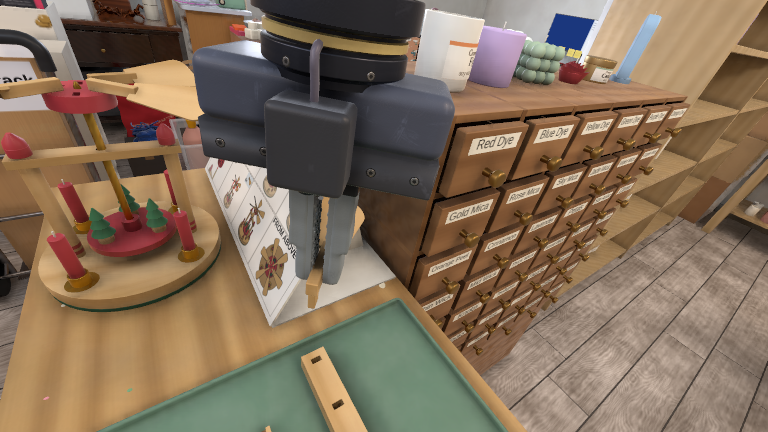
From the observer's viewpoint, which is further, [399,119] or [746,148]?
[746,148]

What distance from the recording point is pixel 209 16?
7.497 feet

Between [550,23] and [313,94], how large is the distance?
473.8 cm

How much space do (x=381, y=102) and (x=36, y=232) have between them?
6.128 ft

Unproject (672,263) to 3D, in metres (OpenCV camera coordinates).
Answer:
(1.982, 0.326, 2.151)

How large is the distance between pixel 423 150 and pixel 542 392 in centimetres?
149.5

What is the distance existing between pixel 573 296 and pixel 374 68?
2.006 metres

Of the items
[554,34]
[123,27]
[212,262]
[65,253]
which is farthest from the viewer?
[554,34]

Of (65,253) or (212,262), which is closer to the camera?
(65,253)

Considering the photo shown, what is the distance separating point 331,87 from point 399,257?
1.238 feet

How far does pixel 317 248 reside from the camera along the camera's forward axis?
8.31 inches

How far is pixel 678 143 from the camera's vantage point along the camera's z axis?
5.684 ft

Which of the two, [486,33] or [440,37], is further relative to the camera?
[486,33]

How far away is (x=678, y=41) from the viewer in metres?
0.999

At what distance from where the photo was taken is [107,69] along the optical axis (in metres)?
2.287

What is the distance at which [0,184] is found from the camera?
1.161 metres

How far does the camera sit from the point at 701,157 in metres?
1.670

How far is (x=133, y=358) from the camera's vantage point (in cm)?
33.6

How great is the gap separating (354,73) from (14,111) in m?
1.614

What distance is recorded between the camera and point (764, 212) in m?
2.545

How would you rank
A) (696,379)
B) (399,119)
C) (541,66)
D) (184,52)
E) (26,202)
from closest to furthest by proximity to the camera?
(399,119) → (541,66) → (26,202) → (696,379) → (184,52)

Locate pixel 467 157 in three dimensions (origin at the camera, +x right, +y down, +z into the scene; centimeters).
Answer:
(9.6, -6.7, 35.9)

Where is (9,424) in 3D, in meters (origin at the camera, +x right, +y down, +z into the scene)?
(-0.331, 0.184, 0.276)
